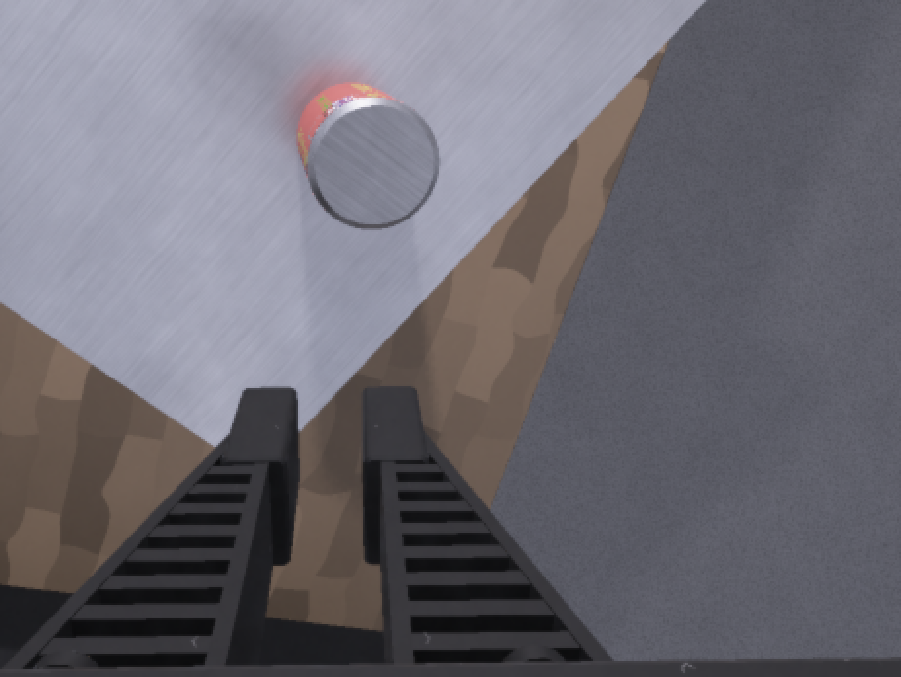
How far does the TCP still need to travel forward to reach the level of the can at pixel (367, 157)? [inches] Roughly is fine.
about 11 in
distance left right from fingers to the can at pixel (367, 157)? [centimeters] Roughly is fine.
right: 1 cm
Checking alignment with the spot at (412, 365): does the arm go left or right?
right
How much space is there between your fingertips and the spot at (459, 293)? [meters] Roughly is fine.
about 0.44 m
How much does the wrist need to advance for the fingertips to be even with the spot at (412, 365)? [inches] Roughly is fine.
about 16 in
